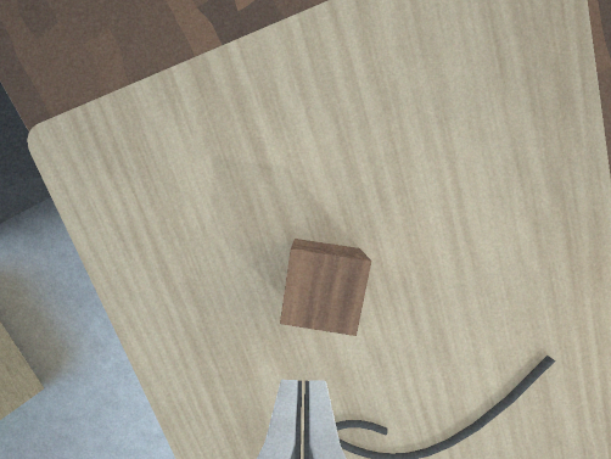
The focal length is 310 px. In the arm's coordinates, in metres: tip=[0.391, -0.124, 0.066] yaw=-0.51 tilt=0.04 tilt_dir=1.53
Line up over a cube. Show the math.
Cube: pixel (325, 286)
Where the gripper would land: (307, 306)
Offset right in the image ≈ 0.011 m
Offset up in the image ≈ 0.014 m
Image right, in the arm's axes = (cos(yaw), sin(yaw)) = (cos(-0.51), sin(-0.51)) = (0.873, -0.488)
Image up, in the arm's axes = (-sin(yaw), cos(yaw)) = (0.488, 0.873)
Move = offset right × image right + offset up × image up = 0.011 × (0.873, -0.488) + 0.014 × (0.488, 0.873) = (0.016, 0.007) m
Target = tip + move = (0.391, -0.124) + (0.016, 0.007) = (0.407, -0.117) m
Length of the move = √(0.016² + 0.007²) = 0.017 m
Lined up to begin with (within 0.02 m)? 0.017 < 0.02, so yes
